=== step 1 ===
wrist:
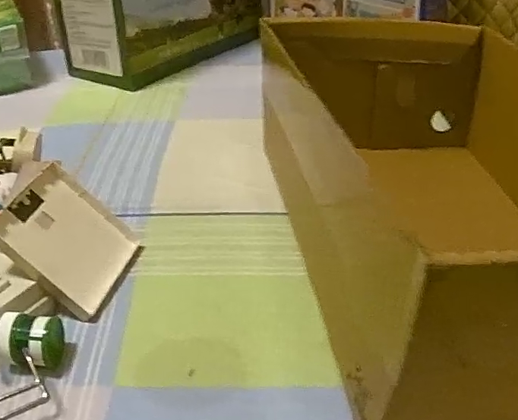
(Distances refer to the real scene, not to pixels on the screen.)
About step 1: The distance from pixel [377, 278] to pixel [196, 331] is 141 millimetres.
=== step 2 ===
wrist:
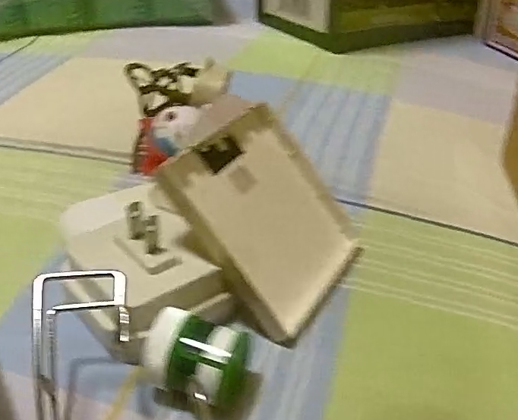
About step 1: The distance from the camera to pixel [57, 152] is 535 millimetres.
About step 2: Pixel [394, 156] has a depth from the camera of 384 millimetres.
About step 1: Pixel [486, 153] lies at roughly 518 millimetres from the camera.
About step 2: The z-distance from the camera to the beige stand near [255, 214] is 251 millimetres.
